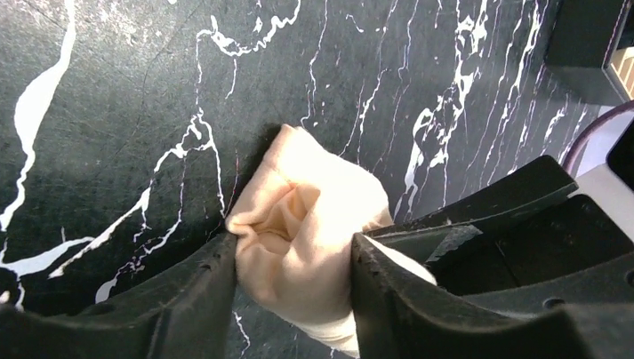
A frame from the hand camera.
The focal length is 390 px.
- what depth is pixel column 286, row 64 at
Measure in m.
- Approx. 0.147 m
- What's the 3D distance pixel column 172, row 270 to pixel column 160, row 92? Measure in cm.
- Approx. 5.3 cm
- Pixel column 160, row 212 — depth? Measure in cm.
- Approx. 12.4 cm
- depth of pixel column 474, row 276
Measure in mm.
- Approx. 206 mm
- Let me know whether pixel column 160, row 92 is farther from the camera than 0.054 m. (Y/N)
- Y
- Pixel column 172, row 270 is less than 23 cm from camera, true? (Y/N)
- Y
